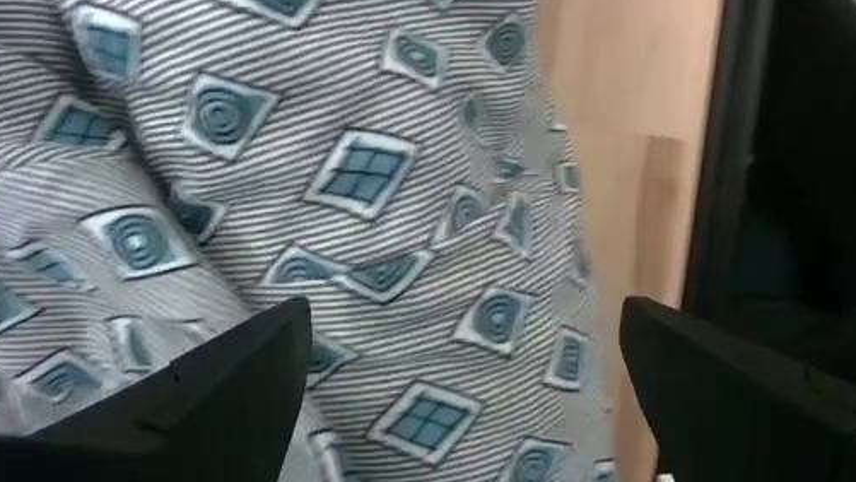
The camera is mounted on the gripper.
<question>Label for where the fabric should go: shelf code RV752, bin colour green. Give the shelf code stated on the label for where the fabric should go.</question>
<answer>RV752</answer>
<question>how much further forward from fingertips to the grey patterned cloth near (296, 164)</question>
<answer>1.8 cm</answer>
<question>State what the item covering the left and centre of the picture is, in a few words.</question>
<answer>a striped, patterned cloth</answer>
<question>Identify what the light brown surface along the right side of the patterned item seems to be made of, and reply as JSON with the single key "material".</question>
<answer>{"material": "wood"}</answer>
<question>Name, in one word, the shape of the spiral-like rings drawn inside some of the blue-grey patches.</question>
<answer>Circular</answer>
